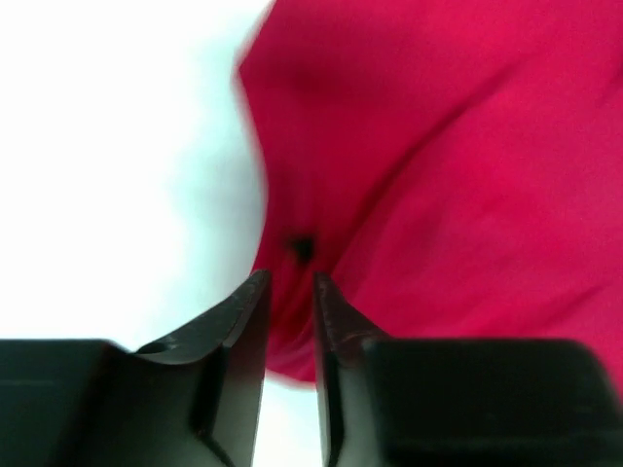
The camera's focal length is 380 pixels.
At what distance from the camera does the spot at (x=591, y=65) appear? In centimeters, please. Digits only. 13.6
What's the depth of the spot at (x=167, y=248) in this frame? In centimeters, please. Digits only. 19.2
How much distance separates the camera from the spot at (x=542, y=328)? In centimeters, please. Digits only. 18.2
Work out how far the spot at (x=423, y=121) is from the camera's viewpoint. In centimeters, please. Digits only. 14.9
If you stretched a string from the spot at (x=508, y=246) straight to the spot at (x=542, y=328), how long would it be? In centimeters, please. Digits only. 4.9
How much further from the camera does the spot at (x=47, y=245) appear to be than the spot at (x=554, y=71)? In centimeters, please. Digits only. 6.0
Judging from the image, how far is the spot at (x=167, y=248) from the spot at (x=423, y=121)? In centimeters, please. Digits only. 13.3
